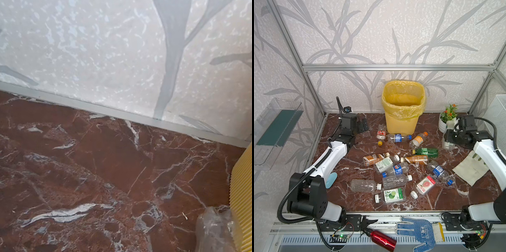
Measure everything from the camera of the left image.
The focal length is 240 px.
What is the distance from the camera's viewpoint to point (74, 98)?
499 mm

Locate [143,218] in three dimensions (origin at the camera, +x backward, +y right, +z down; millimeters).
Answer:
(-342, 27, 130)

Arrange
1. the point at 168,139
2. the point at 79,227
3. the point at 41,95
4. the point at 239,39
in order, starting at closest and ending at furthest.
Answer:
the point at 79,227, the point at 239,39, the point at 168,139, the point at 41,95

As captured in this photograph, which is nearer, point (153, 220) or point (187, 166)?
point (153, 220)

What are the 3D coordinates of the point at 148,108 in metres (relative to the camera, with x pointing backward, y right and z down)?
(-0.483, 0.046, -0.031)

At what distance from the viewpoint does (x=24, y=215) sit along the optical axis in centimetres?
32.7

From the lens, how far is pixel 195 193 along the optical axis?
0.378 m

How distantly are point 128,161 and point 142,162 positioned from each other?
24mm

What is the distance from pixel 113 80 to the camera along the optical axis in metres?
0.454

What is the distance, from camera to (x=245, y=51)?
0.371 m

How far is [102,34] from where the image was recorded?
39.8 cm

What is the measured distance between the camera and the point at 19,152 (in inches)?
15.26

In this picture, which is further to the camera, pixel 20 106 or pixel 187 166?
pixel 20 106

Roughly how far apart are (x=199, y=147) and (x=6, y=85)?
379 mm

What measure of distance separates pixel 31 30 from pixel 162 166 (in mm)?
297

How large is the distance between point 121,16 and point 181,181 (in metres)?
0.259

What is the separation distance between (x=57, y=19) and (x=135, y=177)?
25.8 centimetres

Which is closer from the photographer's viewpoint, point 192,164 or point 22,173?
point 22,173

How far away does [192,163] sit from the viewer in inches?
16.34

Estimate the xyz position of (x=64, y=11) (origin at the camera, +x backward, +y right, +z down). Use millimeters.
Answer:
(-383, -89, -157)

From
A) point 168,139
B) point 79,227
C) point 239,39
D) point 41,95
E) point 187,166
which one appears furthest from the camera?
point 41,95

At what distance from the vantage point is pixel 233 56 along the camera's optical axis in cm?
38.1

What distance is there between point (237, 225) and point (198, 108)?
0.219m
